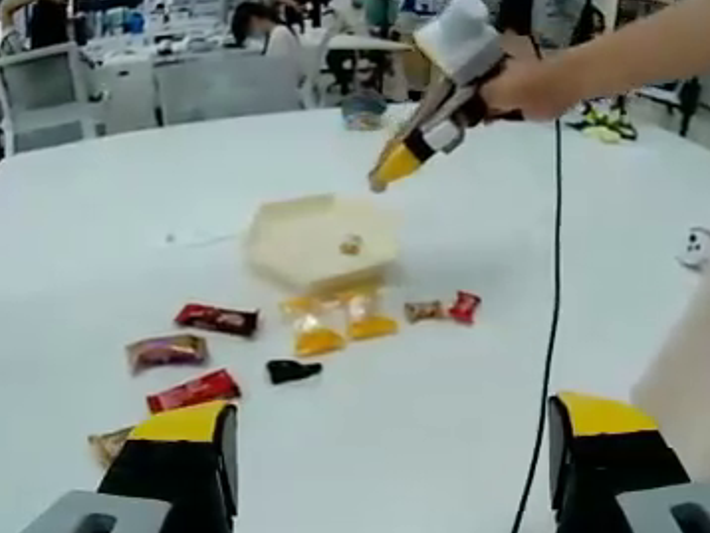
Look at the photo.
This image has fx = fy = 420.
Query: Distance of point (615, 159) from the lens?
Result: 97.8 centimetres
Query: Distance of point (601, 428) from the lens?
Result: 8.6 centimetres
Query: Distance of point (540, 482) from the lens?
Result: 29.4 centimetres
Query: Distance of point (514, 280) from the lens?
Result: 52.6 centimetres
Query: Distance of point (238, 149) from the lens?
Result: 87.1 centimetres
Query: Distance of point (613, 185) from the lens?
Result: 81.5 centimetres
